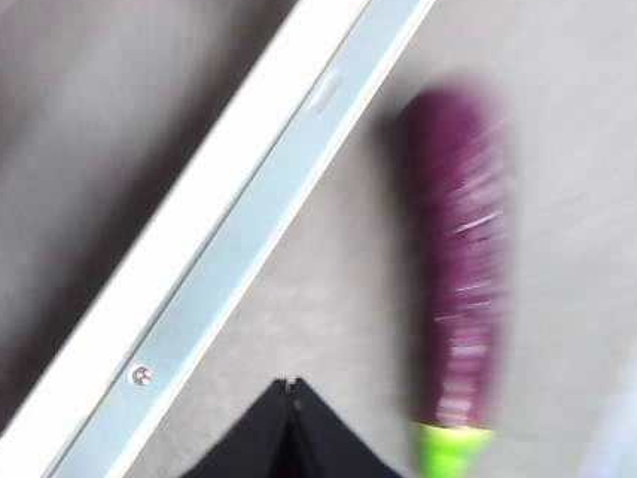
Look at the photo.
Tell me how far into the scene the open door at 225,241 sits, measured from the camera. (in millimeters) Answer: 241 mm
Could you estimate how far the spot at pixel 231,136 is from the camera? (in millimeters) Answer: 246 mm
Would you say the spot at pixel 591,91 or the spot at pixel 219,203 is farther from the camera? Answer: the spot at pixel 591,91
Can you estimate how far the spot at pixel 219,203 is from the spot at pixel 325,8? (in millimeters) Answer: 83 mm
